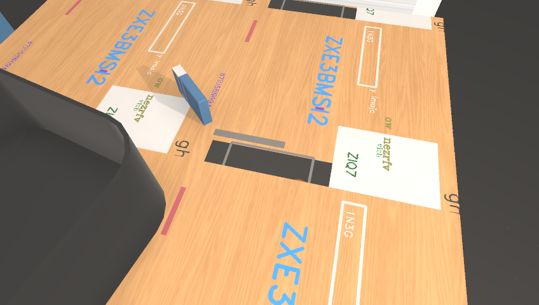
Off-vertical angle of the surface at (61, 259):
0 degrees
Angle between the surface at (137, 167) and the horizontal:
90 degrees
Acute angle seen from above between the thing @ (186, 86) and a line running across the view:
56 degrees
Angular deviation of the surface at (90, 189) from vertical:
90 degrees
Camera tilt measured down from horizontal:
57 degrees
